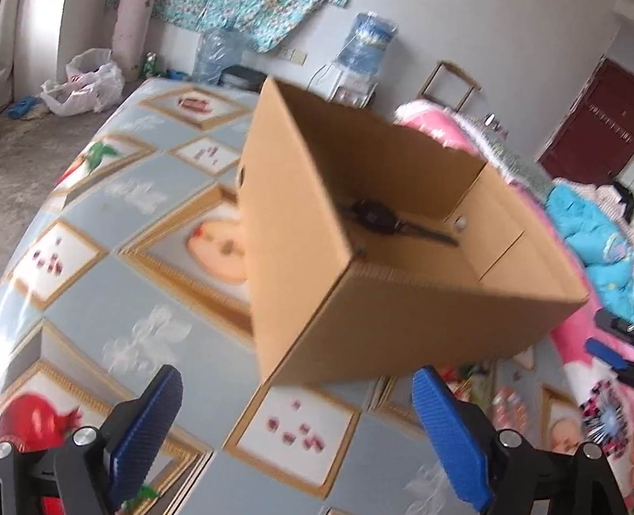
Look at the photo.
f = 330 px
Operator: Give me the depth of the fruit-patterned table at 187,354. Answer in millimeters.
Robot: Roughly 182 millimeters
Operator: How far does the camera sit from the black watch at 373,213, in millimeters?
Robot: Roughly 347 millimeters
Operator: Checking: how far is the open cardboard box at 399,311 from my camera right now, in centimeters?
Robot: Roughly 14.3 centimeters
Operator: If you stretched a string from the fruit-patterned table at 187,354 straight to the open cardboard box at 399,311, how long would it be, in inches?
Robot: Roughly 5.0 inches
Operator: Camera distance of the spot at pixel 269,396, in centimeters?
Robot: Roughly 18.5 centimeters
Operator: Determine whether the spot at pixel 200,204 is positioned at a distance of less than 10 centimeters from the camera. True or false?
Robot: False
